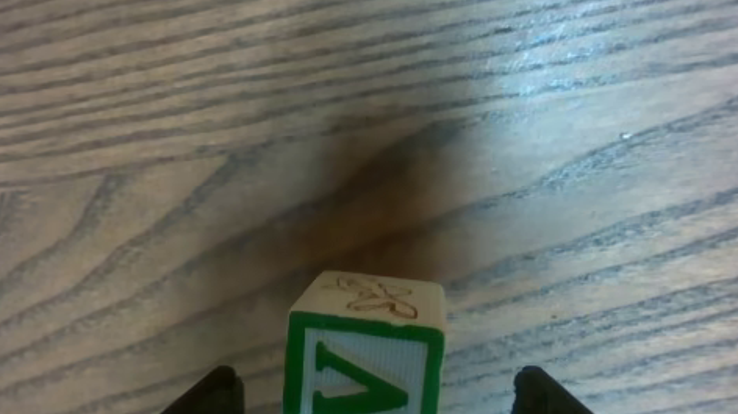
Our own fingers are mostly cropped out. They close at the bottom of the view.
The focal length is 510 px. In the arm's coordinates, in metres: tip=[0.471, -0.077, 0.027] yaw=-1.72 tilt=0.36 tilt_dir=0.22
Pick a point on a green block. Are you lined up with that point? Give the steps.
Green block: at (365, 325)
Going straight down, the gripper lands at: (364, 394)
Offset right in the picture ≈ 0.000 m
Offset up in the picture ≈ 0.013 m
Picture right, in the arm's axes = (cos(yaw), sin(yaw)) = (cos(-1.72), sin(-1.72)) = (-0.149, -0.989)
Picture up, in the arm's axes = (-sin(yaw), cos(yaw)) = (0.989, -0.149)
Move = offset right · picture right + offset up · picture up = 0.000 · (-0.149, -0.989) + 0.013 · (0.989, -0.149) = (0.013, -0.002) m
Goal = tip + move = (0.471, -0.077) + (0.013, -0.002) = (0.484, -0.079) m
Distance to move = √(0.013² + (-0.002)²) = 0.013 m
Lined up (within 0.02 m)? 0.013 < 0.02, so yes
